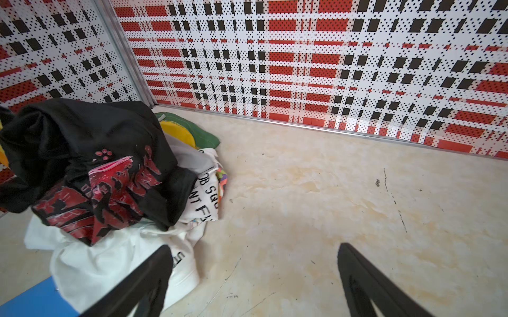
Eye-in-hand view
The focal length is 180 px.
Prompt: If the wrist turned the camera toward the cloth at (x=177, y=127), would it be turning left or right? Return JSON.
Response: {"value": "left"}

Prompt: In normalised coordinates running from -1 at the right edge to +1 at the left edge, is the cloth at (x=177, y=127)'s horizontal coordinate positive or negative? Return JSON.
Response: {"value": "positive"}

